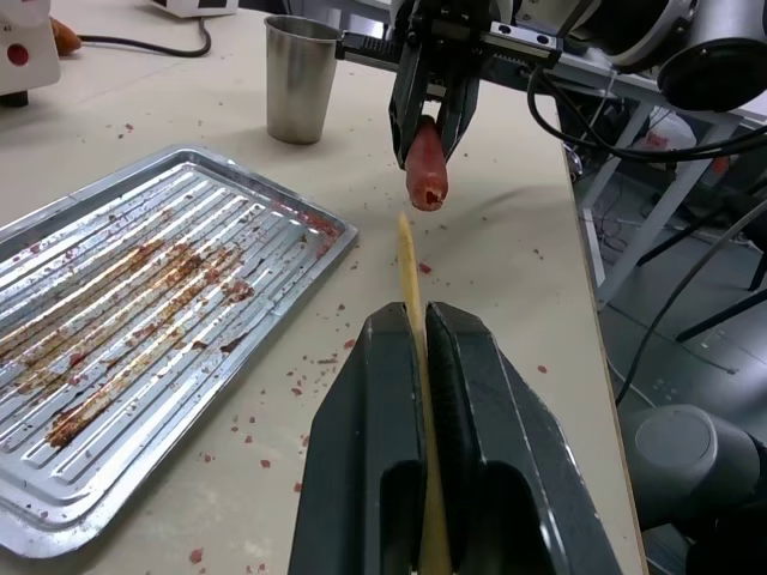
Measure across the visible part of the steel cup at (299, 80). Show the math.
Real size ≈ 5.2 cm
Edge pixels: (266, 80), (332, 80)
Size in the image = 332 - 266 = 66 px
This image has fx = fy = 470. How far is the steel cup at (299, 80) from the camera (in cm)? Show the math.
Distance from the camera = focal length * real size / size in the image = 470 * 5.2 / 66 = 37.0 cm
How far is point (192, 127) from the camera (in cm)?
37.5
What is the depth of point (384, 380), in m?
0.069
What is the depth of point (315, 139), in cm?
39.7
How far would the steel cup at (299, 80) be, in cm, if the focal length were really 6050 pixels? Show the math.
Distance from the camera = focal length * real size / size in the image = 6050 * 5.2 / 66 = 476.7 cm
